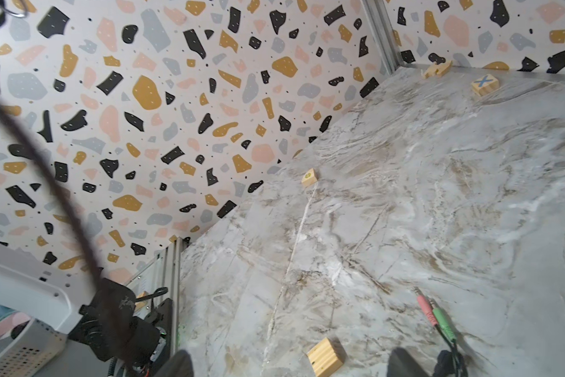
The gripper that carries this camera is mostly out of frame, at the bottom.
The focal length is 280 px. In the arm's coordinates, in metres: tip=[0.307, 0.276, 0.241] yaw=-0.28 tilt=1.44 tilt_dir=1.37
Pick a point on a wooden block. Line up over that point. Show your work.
Wooden block: pixel (323, 356)
Going straight down, the gripper lands: below the picture
Gap right in the picture ≈ -0.076 m
Gap up in the picture ≈ 0.116 m
Picture right, in the arm's axes = (cos(yaw), sin(yaw)) = (cos(-0.28), sin(-0.28)) = (0.961, -0.276)
Picture up, in the arm's axes = (-sin(yaw), cos(yaw)) = (0.276, 0.961)
Move = gap right * picture right + gap up * picture up = -0.076 * (0.961, -0.276) + 0.116 * (0.276, 0.961) = (-0.041, 0.132) m
Goal = tip + move = (0.307, 0.276) + (-0.041, 0.132) = (0.266, 0.408) m
Length of the move = sqrt((-0.041)^2 + 0.132^2) = 0.138 m
Already lined up (within 0.02 m)? 0.138 >= 0.02, so no
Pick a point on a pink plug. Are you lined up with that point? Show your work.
Pink plug: pixel (420, 298)
Going straight down, the gripper lands: below the picture
Gap right in the picture ≈ 0.044 m
Gap up in the picture ≈ 0.143 m
Picture right, in the arm's axes = (cos(yaw), sin(yaw)) = (cos(-0.28), sin(-0.28)) = (0.961, -0.276)
Picture up, in the arm's axes = (-sin(yaw), cos(yaw)) = (0.276, 0.961)
Move = gap right * picture right + gap up * picture up = 0.044 * (0.961, -0.276) + 0.143 * (0.276, 0.961) = (0.082, 0.125) m
Goal = tip + move = (0.307, 0.276) + (0.082, 0.125) = (0.389, 0.401) m
Length of the move = sqrt(0.082^2 + 0.125^2) = 0.149 m
Lined up (within 0.02 m)? 0.149 >= 0.02, so no
